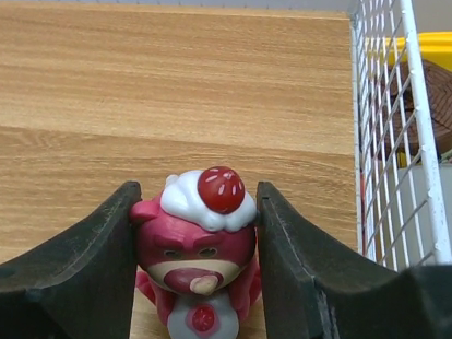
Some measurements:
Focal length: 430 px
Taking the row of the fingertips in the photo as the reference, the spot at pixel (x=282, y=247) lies below it.
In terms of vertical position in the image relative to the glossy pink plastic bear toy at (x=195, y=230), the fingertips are further up.
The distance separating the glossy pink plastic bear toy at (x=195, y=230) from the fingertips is 3.5 centimeters.
